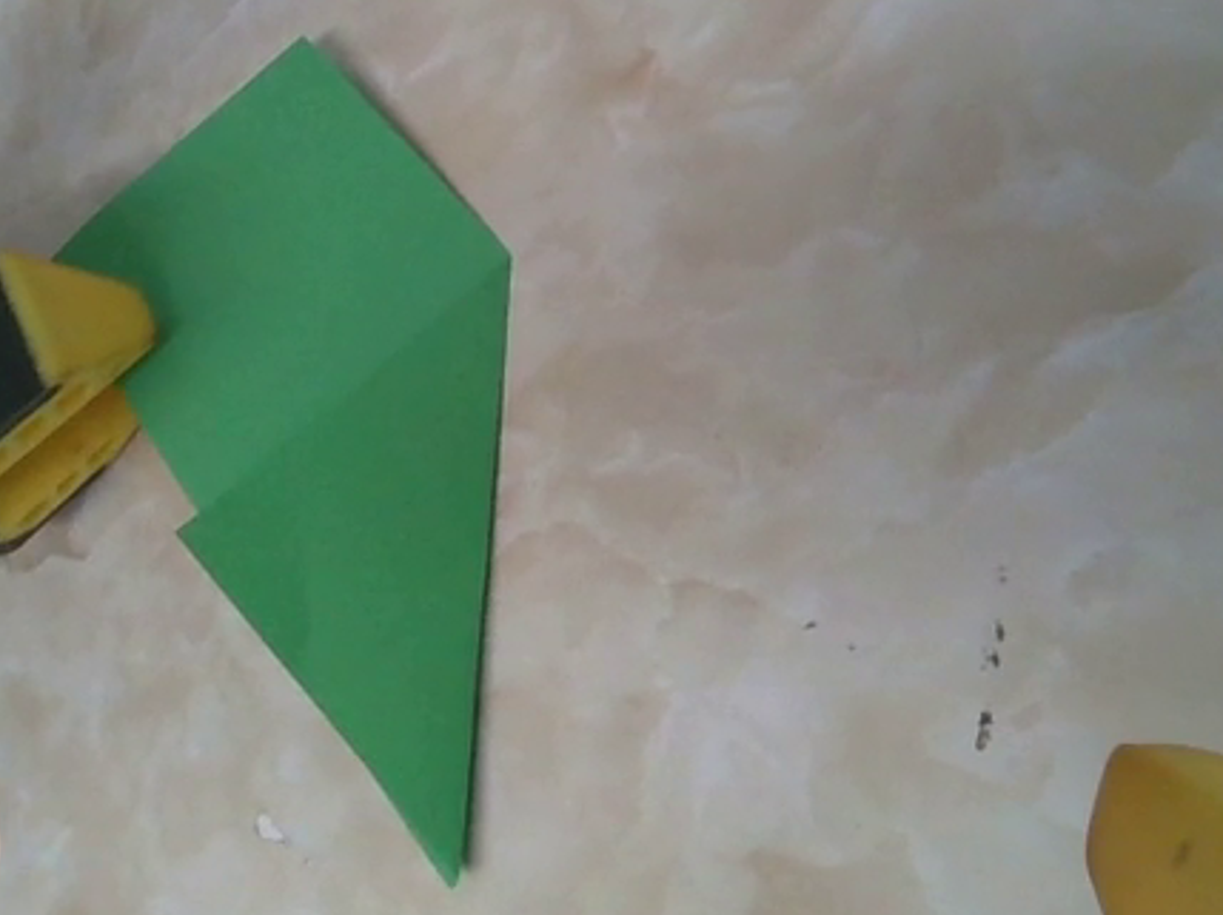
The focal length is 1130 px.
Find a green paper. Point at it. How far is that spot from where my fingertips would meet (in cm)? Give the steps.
Where the fingertips would meet: pixel (544, 803), depth ≈ 9.3 cm
Green paper: pixel (317, 394), depth ≈ 26.6 cm
Ahead = object depth - fingertip depth = 26.6 - 9.3 = 17.3 cm
Right of the fingertips ≈ -5.2 cm
Down from the fingertips ≈ -3.2 cm
Distance = sqrt(ahead^2 + right^2 + down^2) = sqrt(17.3^2 + (-5.2)^2 + (-3.2)^2) = 18.3 cm
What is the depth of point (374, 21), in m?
0.306
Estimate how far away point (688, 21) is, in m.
0.248
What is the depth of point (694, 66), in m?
0.245
